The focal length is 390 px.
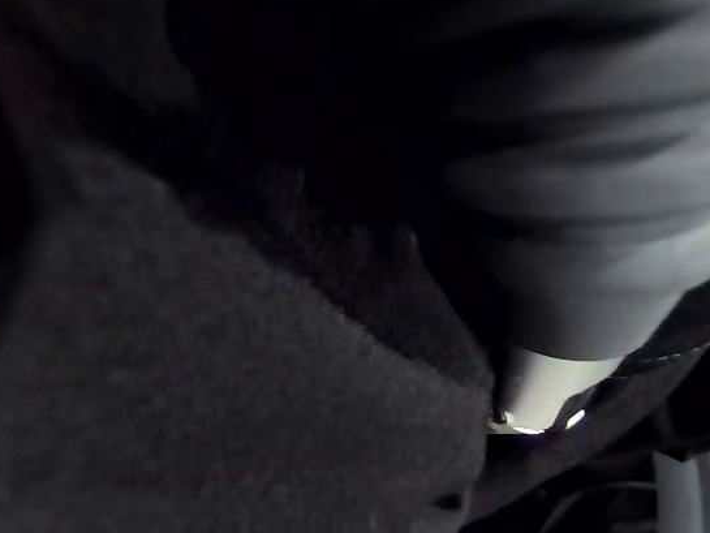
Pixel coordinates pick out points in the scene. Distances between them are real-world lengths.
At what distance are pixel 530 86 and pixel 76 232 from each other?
6.2 cm

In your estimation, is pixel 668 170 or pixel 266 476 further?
pixel 266 476

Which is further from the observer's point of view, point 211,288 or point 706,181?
point 211,288

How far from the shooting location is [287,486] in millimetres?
62

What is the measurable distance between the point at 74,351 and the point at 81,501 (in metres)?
0.033

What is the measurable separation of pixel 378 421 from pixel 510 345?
2.7 centimetres

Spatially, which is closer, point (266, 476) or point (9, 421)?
point (9, 421)

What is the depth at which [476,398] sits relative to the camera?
2.84 inches

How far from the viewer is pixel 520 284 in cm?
6.0

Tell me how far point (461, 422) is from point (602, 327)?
0.029m

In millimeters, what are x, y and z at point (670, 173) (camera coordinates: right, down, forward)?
(35, -10, 44)

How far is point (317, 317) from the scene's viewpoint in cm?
6.9

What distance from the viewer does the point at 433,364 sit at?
0.228 ft

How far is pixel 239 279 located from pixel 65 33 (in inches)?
1.62

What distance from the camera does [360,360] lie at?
6.9cm

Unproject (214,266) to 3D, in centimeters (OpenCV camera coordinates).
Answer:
(-2.3, 0.0, 6.5)

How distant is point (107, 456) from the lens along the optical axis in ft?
0.226

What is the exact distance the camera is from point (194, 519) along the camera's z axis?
2.81 inches

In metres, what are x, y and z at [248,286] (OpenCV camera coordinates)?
(-0.018, 0.003, 0.066)

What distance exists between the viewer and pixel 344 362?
69mm
